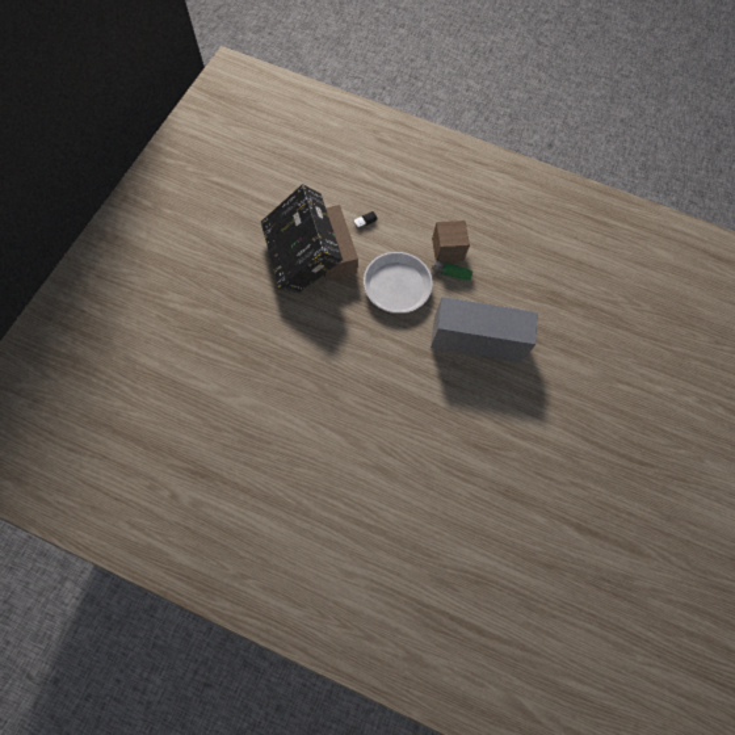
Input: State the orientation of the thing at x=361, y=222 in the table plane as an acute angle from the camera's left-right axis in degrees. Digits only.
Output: 30
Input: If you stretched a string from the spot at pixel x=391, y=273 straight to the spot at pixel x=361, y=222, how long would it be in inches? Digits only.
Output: 3
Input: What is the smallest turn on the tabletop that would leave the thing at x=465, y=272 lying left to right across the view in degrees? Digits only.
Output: 16
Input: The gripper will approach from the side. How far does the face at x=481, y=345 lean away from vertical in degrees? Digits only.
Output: 0
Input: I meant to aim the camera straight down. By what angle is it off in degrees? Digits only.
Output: 20
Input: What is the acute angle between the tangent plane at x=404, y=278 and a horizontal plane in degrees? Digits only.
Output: 0
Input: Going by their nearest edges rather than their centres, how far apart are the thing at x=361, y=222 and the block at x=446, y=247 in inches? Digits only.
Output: 3
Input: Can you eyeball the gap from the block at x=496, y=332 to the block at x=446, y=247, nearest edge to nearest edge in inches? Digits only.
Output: 3
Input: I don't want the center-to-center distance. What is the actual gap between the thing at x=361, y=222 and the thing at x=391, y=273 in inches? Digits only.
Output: 2
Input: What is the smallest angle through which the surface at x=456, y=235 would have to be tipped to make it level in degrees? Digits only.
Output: 0
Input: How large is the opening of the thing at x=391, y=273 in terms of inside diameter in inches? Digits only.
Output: 3
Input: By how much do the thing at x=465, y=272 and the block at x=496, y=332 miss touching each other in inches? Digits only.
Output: 2
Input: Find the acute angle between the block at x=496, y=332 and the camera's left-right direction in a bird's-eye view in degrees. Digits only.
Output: 9
